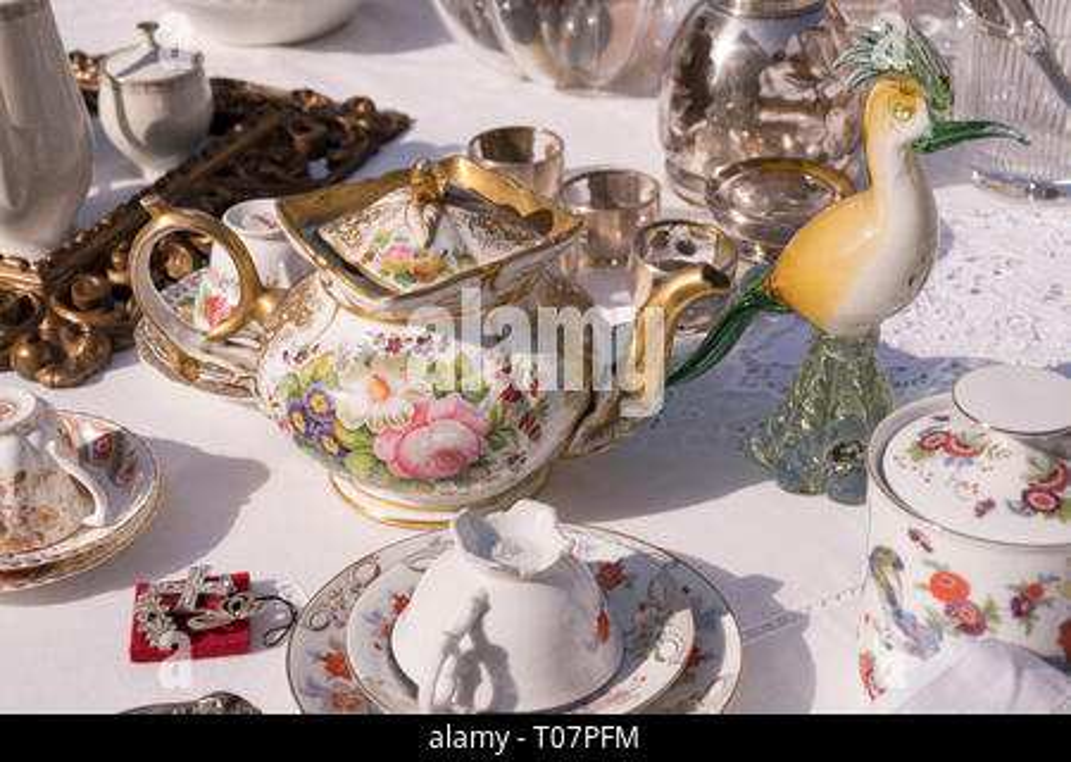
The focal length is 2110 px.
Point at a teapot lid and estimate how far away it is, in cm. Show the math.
Location: (436, 229)
Endpoints: (322, 241), (560, 215)
Apparent size = sqrt((560 - 322)**2 + (241 - 215)**2) = 239 px
Actual size ~ 10.1 cm
Distance = focal length * actual size / apparent size = 2110 * 10.1 / 239 = 89.2 cm
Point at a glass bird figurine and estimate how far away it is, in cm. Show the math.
Location: (855, 272)
Endpoints: (784, 486), (922, 39)
Apparent size = sqrt((922 - 784)**2 + (486 - 39)**2) = 468 px
Actual size ~ 19.9 cm
Distance = focal length * actual size / apparent size = 2110 * 19.9 / 468 = 89.7 cm
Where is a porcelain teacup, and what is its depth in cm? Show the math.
Location: (508, 620)
Endpoints: (398, 663), (596, 584)
Apparent size = sqrt((596 - 398)**2 + (663 - 584)**2) = 213 px
Actual size ~ 8.1 cm
Distance = focal length * actual size / apparent size = 2110 * 8.1 / 213 = 80.2 cm
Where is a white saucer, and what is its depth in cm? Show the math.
Location: (355, 582)
Endpoints: (298, 629), (741, 639)
Apparent size = sqrt((741 - 298)**2 + (639 - 629)**2) = 443 px
Actual size ~ 17.6 cm
Distance = focal length * actual size / apparent size = 2110 * 17.6 / 443 = 83.8 cm
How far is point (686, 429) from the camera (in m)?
1.016
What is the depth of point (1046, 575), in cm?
78.6
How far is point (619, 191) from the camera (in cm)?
118.6
